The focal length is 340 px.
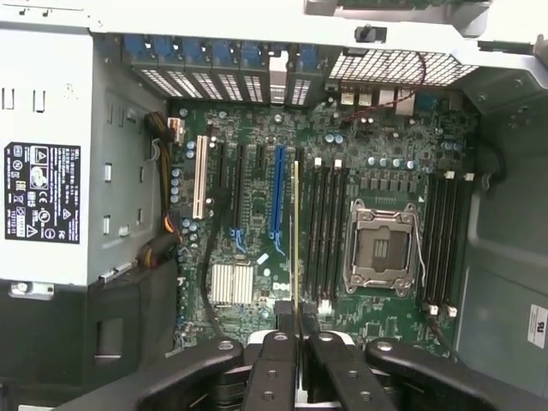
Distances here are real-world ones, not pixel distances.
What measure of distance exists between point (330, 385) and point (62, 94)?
0.757 ft

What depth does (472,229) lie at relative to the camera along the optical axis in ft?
1.177

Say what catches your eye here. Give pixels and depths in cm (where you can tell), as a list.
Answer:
- motherboard (258, 214): 36.5 cm
- empty processor socket (382, 247): 36.3 cm
- small heatsink (231, 283): 36.5 cm
- ram (295, 231)

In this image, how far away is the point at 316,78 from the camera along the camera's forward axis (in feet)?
0.840

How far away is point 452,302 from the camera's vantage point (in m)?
0.364

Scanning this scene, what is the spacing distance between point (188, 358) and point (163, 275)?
0.229m

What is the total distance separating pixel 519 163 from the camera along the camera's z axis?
0.298m

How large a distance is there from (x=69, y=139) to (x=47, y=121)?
0.018 metres

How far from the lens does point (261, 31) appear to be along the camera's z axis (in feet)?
0.669

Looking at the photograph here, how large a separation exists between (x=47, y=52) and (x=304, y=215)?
25.6cm

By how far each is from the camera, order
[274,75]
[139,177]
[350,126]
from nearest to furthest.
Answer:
[274,75] < [139,177] < [350,126]

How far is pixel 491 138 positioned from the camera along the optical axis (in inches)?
13.18

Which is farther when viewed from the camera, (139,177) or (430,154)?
(430,154)

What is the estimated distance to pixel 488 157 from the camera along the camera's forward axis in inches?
13.32

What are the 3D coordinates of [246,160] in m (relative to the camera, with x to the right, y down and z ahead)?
(-0.029, -0.052, 0.359)

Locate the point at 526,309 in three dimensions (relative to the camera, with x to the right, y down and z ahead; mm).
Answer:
(209, 82, 275)

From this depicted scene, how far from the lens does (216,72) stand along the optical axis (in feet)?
0.841

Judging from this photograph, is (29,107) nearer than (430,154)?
Yes
